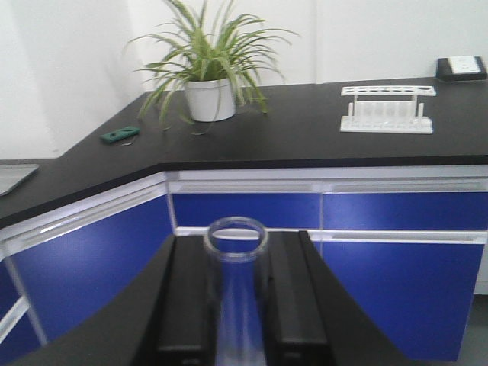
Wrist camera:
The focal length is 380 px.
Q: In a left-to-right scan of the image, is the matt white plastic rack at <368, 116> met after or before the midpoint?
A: after
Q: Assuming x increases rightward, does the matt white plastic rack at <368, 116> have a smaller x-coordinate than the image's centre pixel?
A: no
